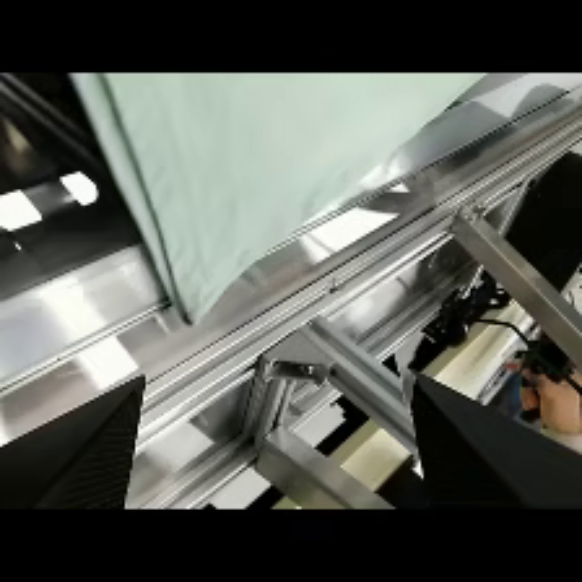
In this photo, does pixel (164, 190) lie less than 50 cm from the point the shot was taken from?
Yes
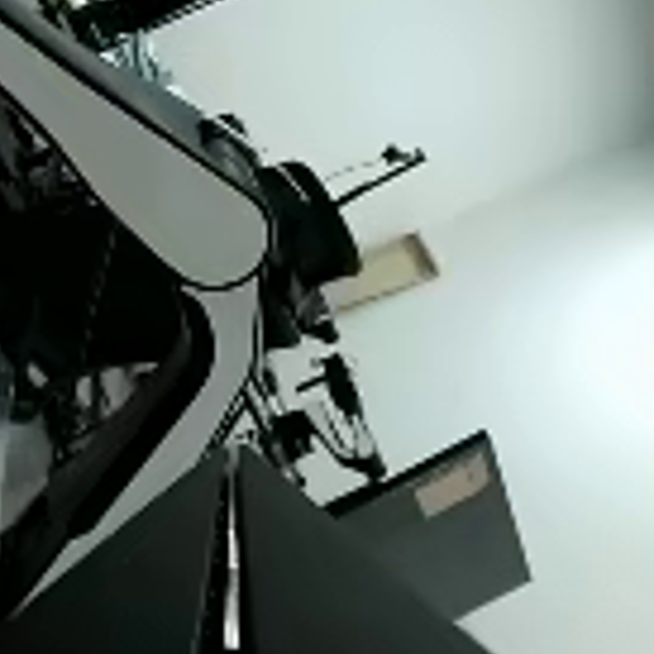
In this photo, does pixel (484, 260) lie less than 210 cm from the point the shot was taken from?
No
